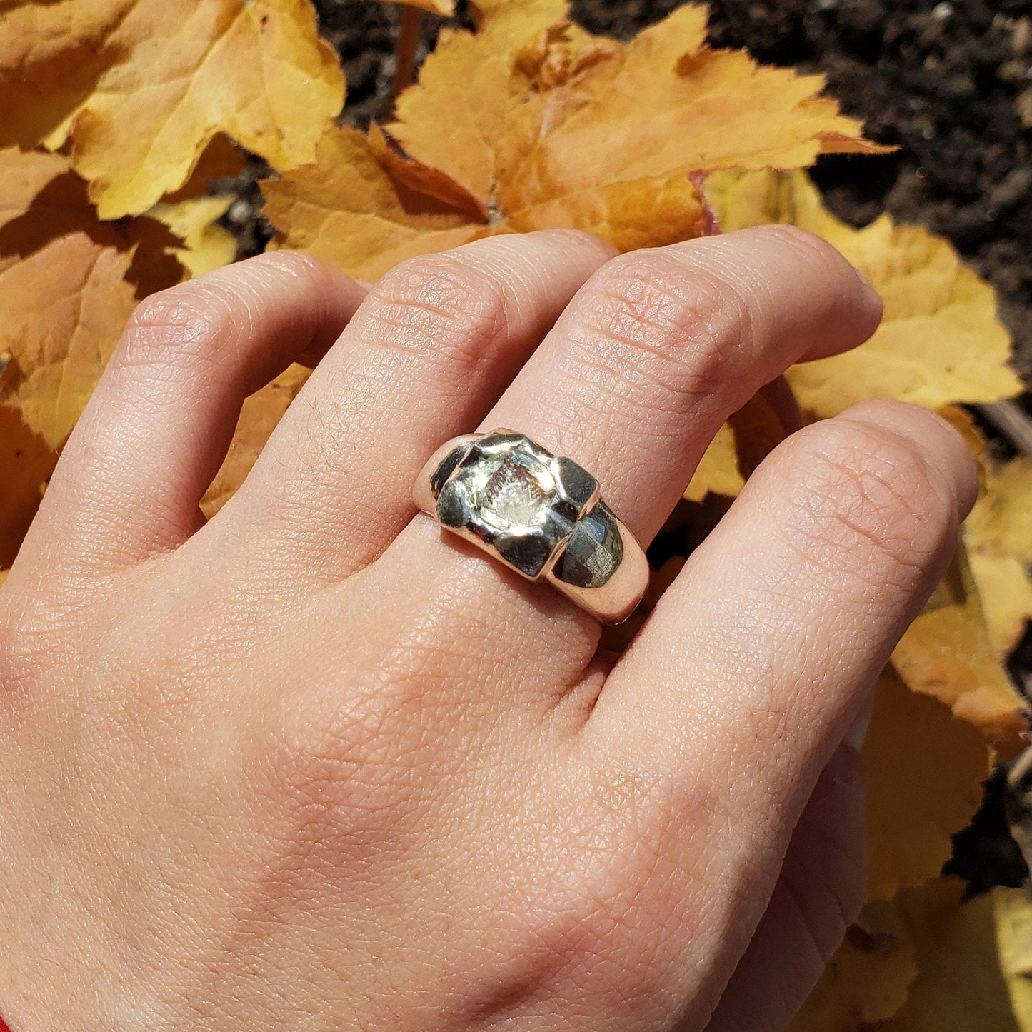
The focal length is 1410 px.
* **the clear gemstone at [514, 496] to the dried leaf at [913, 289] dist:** 8 centimeters
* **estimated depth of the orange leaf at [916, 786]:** 17 centimeters
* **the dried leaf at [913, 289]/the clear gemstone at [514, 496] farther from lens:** the dried leaf
